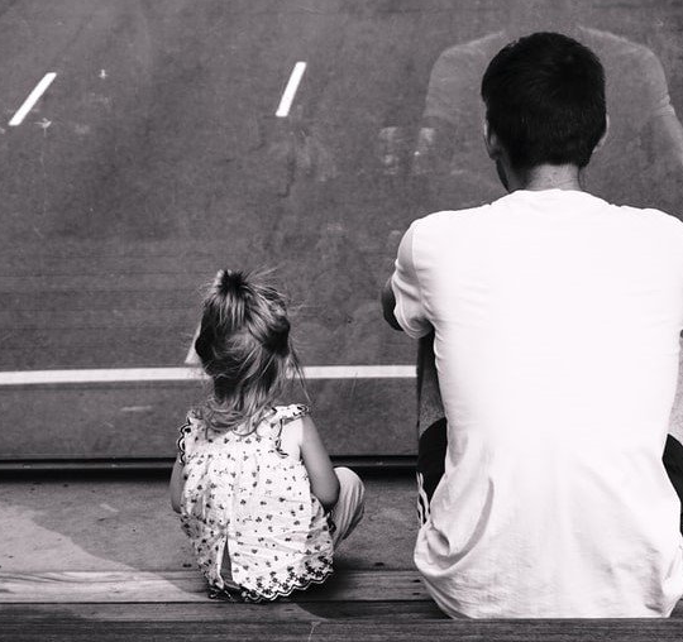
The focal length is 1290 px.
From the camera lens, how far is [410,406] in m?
5.72

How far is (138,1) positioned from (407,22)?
2.84 metres

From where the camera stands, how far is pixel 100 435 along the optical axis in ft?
17.9

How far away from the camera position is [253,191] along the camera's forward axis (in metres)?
8.68

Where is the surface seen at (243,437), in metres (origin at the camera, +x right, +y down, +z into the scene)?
(-0.26, 0.31, 3.37)

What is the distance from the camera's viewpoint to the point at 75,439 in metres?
5.43

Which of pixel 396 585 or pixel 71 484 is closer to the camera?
pixel 396 585

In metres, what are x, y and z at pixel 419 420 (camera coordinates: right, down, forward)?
(0.18, 0.23, 3.04)

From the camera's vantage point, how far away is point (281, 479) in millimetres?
3374

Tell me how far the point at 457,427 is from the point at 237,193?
6.21 meters

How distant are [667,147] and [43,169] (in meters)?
4.38

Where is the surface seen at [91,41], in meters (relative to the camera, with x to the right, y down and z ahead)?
(-2.34, -2.62, 12.07)

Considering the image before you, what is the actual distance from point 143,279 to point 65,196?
5.52 feet

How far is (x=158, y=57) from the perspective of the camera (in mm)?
11630

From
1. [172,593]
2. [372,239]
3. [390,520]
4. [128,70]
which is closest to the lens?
[172,593]

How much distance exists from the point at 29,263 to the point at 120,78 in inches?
155

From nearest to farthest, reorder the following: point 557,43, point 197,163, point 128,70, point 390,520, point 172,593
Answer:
1. point 557,43
2. point 172,593
3. point 390,520
4. point 197,163
5. point 128,70

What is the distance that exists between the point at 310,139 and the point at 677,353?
7.39 metres

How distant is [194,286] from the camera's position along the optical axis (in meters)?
7.17

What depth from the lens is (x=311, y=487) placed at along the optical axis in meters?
3.46

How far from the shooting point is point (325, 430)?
5503 mm

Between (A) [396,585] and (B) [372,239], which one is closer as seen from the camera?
(A) [396,585]

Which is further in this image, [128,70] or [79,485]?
[128,70]
